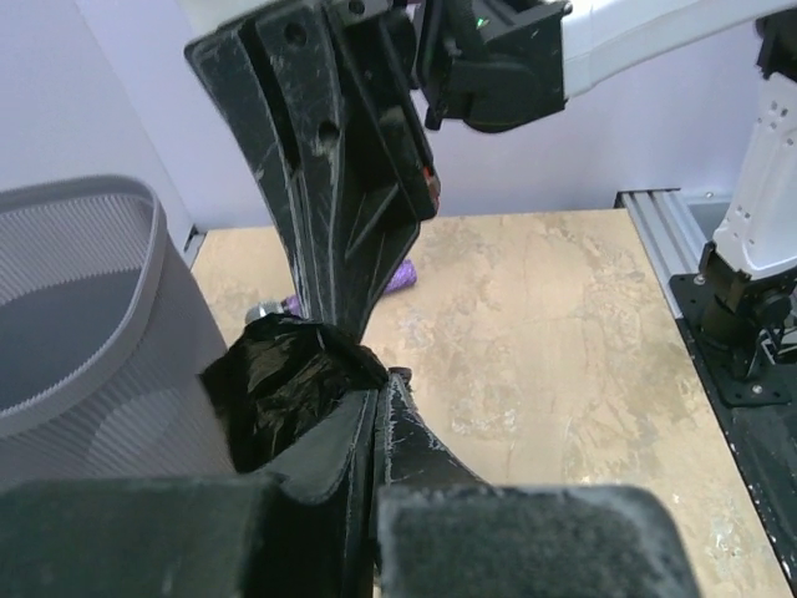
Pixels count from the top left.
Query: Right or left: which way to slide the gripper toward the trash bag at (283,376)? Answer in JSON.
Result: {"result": "left"}
